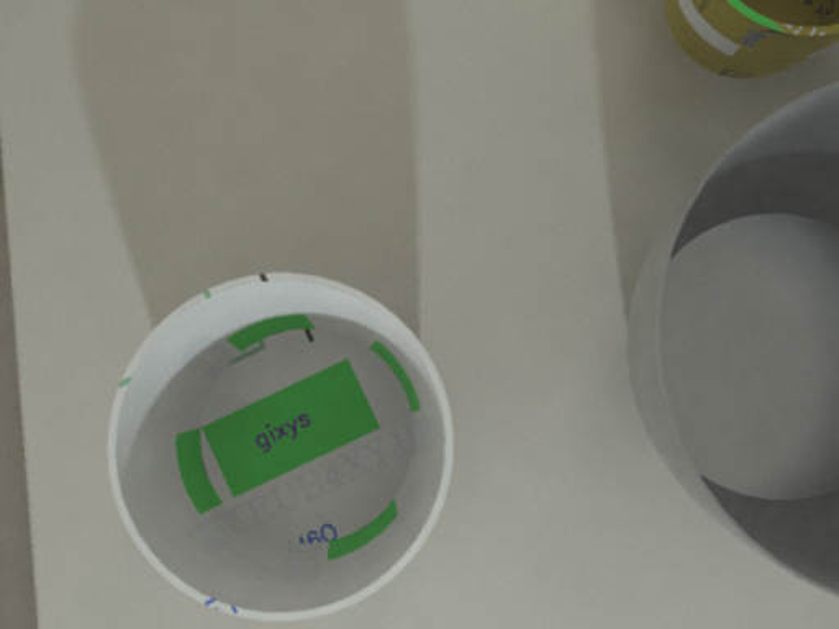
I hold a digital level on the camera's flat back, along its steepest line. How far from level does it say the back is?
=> 5 deg.
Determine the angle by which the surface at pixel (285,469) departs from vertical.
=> 90 deg.
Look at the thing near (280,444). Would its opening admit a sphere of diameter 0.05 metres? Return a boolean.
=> True
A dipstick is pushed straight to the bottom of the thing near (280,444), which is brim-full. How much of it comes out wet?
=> 0.08 metres.
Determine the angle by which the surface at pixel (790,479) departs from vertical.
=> 90 deg.
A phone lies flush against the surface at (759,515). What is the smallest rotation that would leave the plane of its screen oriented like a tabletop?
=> 75 deg.
